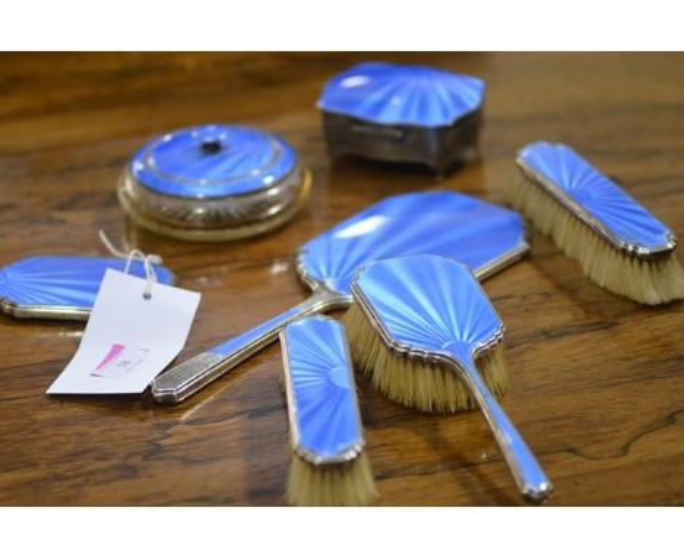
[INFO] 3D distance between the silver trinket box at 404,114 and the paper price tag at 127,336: 27 cm
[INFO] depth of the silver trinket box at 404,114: 101 cm
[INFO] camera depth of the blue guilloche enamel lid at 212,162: 97 cm
